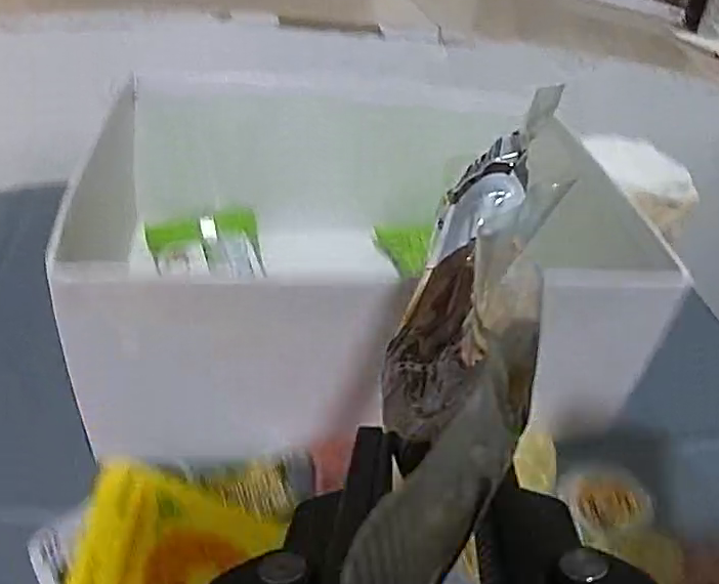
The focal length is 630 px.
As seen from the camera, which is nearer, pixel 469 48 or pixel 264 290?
pixel 264 290

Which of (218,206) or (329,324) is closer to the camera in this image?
(329,324)

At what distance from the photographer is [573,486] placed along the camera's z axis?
28.3 centimetres

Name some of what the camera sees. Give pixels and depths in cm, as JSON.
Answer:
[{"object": "open white rectangular box", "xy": [340, 332], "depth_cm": 25.3}]

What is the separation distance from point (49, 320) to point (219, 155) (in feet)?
0.516

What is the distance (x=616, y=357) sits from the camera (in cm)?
29.6

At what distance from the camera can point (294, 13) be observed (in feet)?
1.620

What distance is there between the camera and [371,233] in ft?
1.540

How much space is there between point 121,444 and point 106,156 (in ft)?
0.500

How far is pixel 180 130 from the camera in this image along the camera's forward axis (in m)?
0.399

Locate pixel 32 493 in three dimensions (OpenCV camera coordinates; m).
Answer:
(-0.162, 0.097, 0.268)

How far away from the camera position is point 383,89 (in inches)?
15.88

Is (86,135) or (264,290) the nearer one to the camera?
(264,290)

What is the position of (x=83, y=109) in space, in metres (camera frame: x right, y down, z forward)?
(-0.239, -0.153, 0.487)

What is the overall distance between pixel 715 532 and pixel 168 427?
11.71 inches

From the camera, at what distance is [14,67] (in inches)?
17.64

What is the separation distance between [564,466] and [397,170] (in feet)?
0.761

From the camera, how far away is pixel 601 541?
0.840ft
